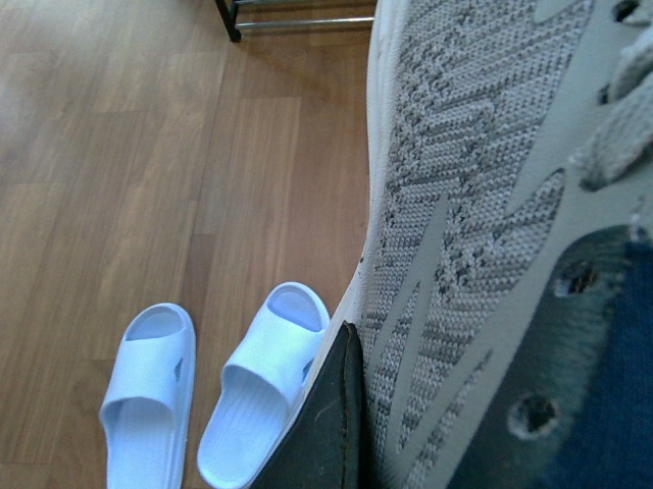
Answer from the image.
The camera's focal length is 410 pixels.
**What is the depth value of the spot at x=54, y=45? [centimeters] Round it.**
76

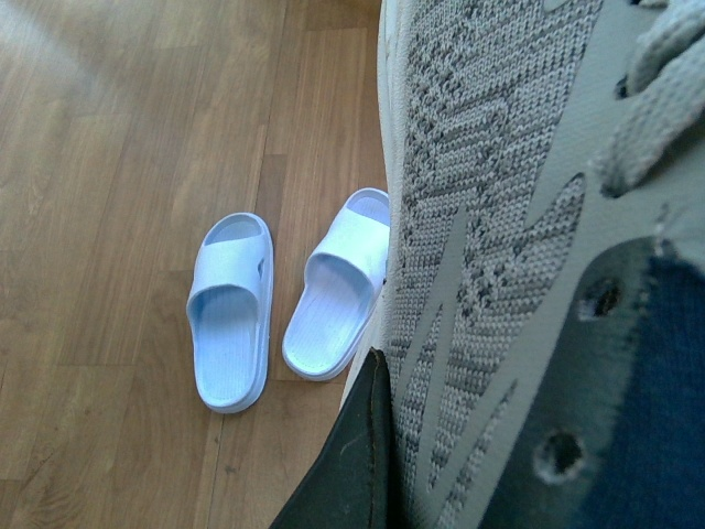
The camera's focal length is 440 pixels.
**What is the depth value of the spot at x=491, y=161? [centimeters] Round it.**
8

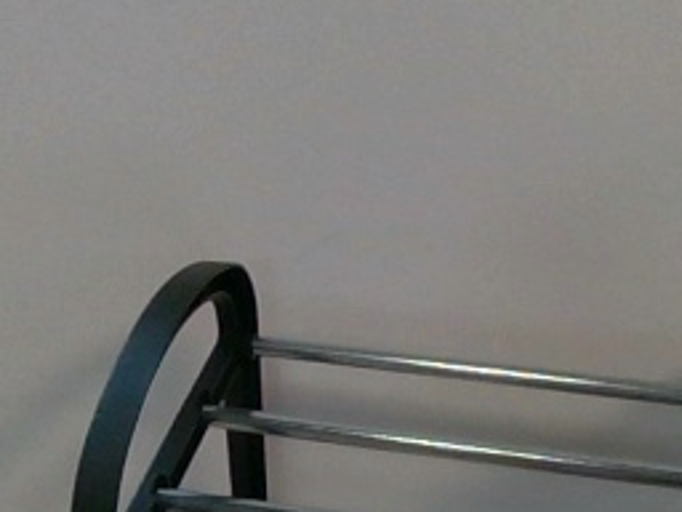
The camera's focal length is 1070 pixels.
**What is the depth value of the spot at x=344, y=508? [centimeters] Round it.**
57

